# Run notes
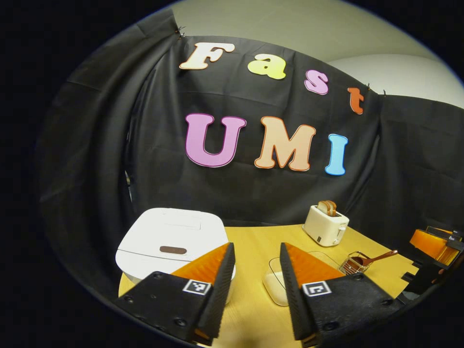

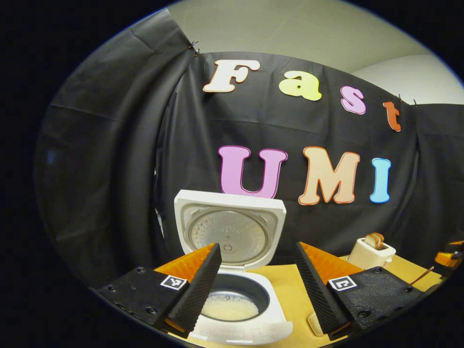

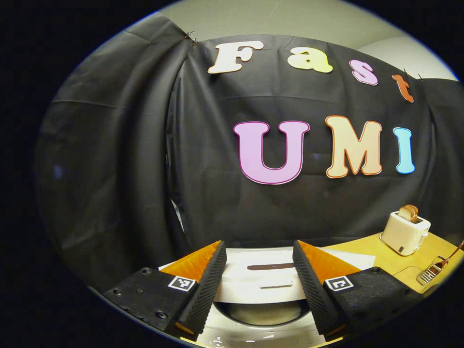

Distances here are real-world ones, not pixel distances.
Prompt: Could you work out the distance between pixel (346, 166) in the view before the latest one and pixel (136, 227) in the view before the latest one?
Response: 99.6 cm

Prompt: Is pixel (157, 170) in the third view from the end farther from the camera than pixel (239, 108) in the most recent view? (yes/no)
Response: yes

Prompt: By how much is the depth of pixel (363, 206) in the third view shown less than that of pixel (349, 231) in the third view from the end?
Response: 13.0 cm

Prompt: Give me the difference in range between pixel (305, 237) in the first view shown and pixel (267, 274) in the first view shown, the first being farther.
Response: 25.6 cm

